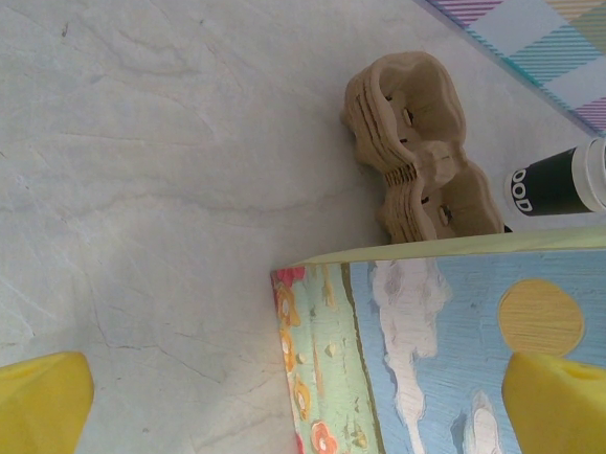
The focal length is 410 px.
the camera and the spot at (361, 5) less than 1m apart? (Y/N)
Y
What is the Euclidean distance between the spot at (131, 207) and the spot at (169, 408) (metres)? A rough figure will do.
0.16
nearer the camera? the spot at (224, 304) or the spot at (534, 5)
spot at (224, 304)
